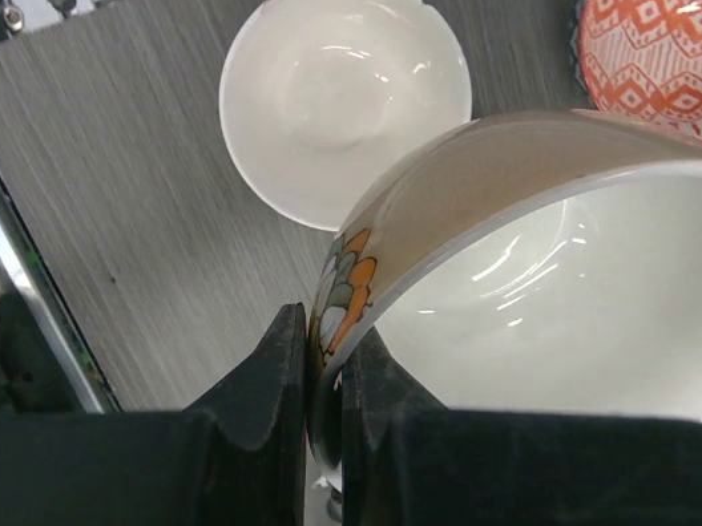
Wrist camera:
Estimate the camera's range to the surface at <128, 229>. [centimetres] It's about 32.5 cm away.
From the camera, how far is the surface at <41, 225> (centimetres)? About 31.6 cm from the camera.
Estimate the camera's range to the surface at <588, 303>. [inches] I'd say 6.7 in.
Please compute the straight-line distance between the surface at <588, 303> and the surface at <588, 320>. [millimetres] About 5 mm, straight-line.
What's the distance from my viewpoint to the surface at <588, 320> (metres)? Maybe 0.170 m.
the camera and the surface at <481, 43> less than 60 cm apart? yep
